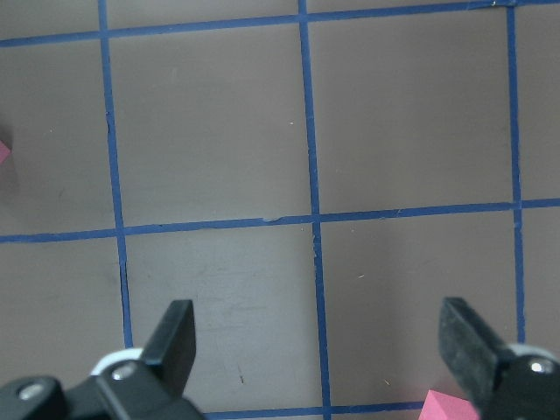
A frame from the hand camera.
Q: What's the distance to the point at (230, 353) from the camera position? Don't use digits.
A: Twenty inches.
Q: how far away is the point at (506, 332) from the point at (230, 353)
Don't use digits.
A: Thirteen inches.
Q: How far off is the point at (408, 373) from the point at (239, 276)? Don't use digits.
A: Nine inches.
Q: depth of the point at (408, 373)
Don't use digits.
A: Twenty inches.
Q: How far apart, point to point, are the point at (106, 270) and the point at (24, 26)? Don't use digits.
A: Twelve inches.
